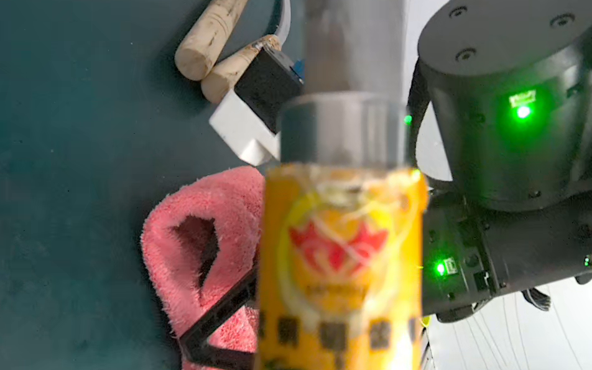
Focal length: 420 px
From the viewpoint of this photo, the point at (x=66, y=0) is 22.6cm away.
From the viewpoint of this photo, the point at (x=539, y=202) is 14.7cm away.
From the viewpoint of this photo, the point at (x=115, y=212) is 21.4cm away.
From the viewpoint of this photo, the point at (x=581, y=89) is 11.9cm away.
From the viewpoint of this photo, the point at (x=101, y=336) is 18.9cm away.
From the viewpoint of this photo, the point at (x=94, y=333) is 18.7cm away.
